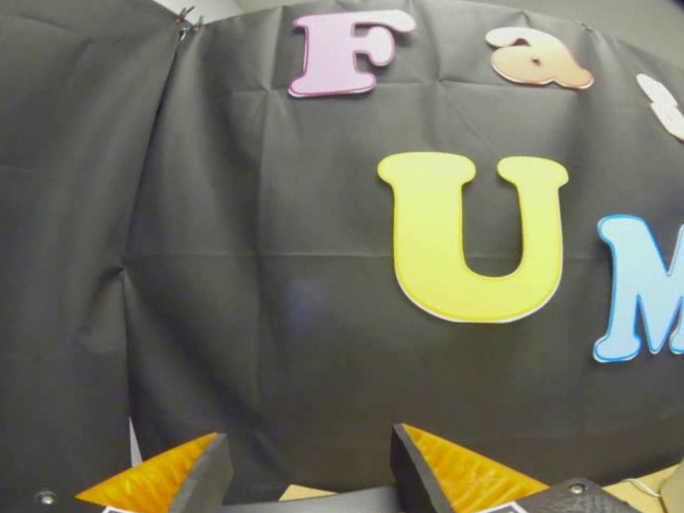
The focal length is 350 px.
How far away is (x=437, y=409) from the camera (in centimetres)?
53.6

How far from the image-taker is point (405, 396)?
549 mm

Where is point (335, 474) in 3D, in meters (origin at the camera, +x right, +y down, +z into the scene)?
(-0.003, 0.508, 0.567)

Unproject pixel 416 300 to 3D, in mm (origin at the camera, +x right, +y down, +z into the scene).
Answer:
(128, 82, 560)

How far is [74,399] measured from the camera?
1.534 feet

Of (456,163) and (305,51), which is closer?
(456,163)

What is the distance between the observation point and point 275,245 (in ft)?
2.051

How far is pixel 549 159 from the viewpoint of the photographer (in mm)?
552

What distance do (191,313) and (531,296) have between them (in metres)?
0.639

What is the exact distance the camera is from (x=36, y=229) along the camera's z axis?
0.446 m

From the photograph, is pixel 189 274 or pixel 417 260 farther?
pixel 189 274

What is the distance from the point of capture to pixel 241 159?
0.681 meters

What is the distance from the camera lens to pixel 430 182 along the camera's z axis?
584 mm

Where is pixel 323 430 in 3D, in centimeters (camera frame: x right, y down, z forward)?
(-3.0, 37.9, 57.3)

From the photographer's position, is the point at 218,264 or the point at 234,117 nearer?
the point at 218,264

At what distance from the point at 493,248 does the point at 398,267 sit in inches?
6.87

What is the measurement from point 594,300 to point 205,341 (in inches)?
29.98

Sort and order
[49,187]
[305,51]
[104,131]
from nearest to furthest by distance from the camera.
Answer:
[49,187] → [104,131] → [305,51]

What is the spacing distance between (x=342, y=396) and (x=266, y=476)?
1.083 ft

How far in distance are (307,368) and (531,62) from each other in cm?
92.5

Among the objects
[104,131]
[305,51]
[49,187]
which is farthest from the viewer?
[305,51]

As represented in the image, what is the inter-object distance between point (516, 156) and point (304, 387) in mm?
636

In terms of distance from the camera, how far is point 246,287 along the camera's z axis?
62.1 centimetres
